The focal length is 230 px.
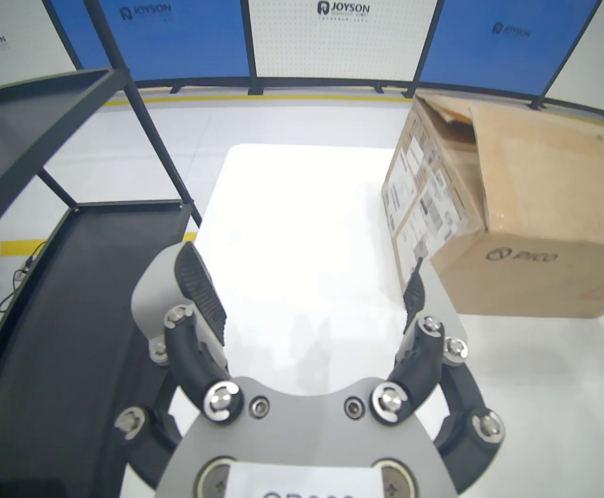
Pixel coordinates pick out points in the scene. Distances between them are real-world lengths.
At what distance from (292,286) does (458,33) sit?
2.64 m

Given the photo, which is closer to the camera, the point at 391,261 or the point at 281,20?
the point at 391,261

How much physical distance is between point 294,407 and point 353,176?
44.0 centimetres

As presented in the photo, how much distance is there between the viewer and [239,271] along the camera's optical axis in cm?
31.7

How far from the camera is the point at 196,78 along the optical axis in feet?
6.34

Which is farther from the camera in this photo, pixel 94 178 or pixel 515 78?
pixel 515 78

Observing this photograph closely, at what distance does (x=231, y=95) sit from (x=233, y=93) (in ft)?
0.13

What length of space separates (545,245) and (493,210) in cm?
5.5

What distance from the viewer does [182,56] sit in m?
1.79

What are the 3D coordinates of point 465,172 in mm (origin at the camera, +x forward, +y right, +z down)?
(196, 142, -69)

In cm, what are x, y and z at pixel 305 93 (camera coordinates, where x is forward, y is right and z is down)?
(203.3, -1.5, -144.4)

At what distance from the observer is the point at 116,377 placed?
405 mm

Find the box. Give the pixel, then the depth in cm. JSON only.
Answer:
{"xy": [518, 197], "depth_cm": 17.7}

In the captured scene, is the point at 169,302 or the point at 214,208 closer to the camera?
the point at 169,302

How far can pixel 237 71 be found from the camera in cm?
191.1

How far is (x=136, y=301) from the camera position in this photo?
0.08 meters

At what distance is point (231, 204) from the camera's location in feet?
1.27

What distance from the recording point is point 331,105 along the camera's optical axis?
191.1cm
